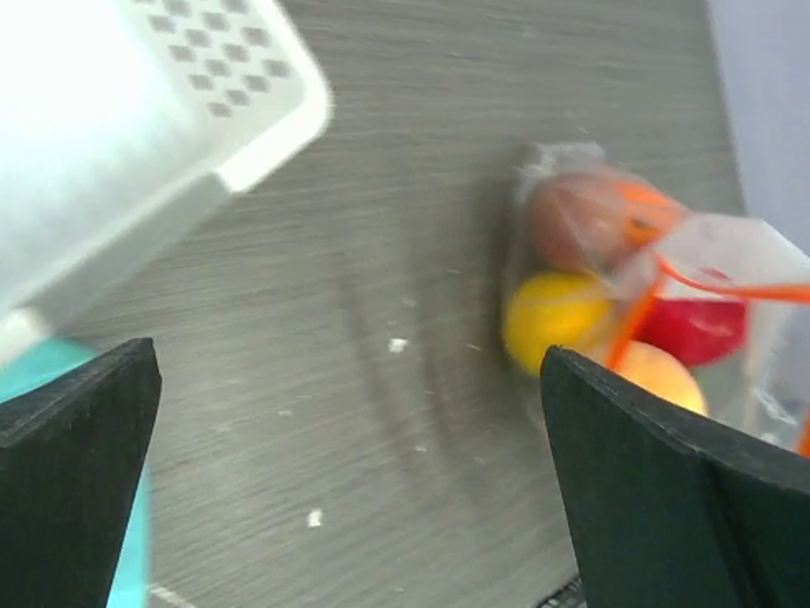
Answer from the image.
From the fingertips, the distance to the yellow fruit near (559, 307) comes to 10.5 inches.
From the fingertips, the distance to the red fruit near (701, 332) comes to 11.1 inches.
